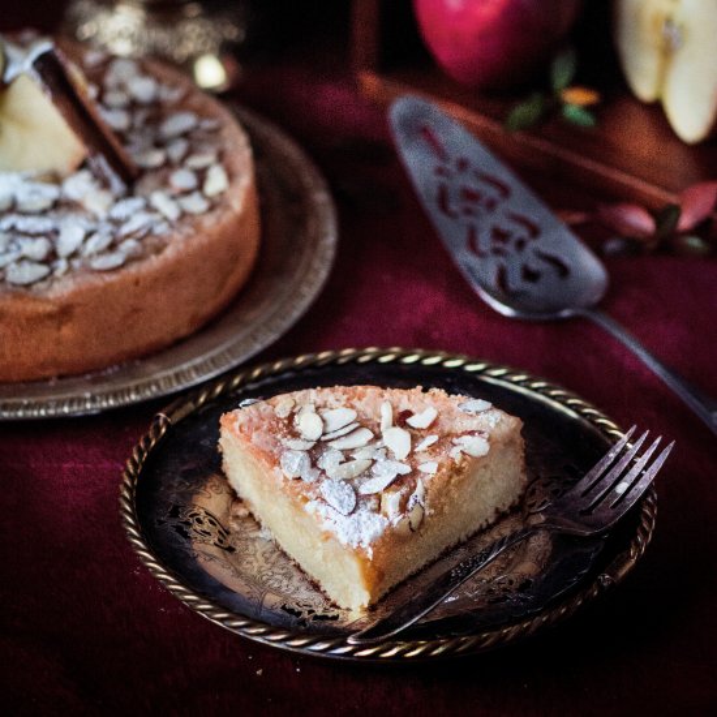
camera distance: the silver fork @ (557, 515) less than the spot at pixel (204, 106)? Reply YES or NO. YES
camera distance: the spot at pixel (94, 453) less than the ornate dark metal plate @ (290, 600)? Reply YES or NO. NO
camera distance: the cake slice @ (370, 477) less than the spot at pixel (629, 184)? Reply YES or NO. YES
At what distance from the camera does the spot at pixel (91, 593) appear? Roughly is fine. I'd say 0.61 m.
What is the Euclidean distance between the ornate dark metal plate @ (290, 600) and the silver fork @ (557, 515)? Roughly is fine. It comes to 0.10 m.
